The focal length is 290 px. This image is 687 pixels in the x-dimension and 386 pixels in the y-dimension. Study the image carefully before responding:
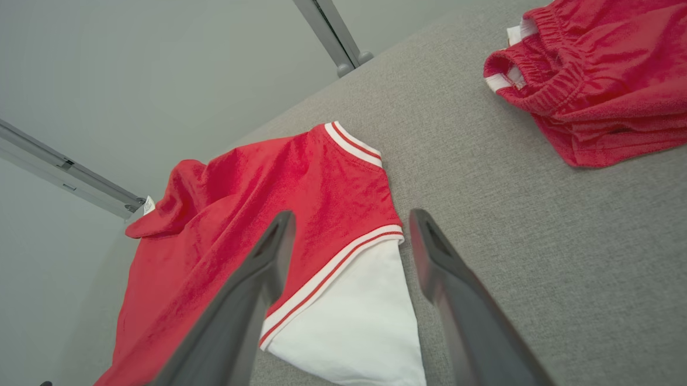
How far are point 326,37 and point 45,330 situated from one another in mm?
1088

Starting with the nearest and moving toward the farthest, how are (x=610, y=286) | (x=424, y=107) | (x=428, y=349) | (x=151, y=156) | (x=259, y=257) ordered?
(x=259, y=257), (x=610, y=286), (x=428, y=349), (x=424, y=107), (x=151, y=156)

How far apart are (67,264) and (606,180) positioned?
3.992ft

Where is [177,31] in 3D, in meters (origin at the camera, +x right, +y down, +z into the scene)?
(-0.411, -0.401, 0.700)

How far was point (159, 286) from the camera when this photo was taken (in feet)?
1.26

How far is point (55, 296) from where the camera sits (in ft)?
2.55

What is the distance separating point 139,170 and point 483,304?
1251 mm

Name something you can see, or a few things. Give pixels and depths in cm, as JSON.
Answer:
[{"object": "garment", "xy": [248, 219], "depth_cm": 31.9}]

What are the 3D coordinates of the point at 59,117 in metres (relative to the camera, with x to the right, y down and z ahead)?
(-0.884, -0.235, 0.854)

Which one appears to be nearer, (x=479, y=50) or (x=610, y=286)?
(x=610, y=286)

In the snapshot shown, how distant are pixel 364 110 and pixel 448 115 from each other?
111 millimetres

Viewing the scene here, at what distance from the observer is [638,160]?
0.18 metres

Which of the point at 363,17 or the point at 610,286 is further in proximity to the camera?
the point at 363,17

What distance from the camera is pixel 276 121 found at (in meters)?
0.50

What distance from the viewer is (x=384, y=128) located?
1.030 feet

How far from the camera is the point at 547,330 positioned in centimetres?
16.3

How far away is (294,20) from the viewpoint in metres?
0.70

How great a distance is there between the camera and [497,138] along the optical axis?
23.5 cm
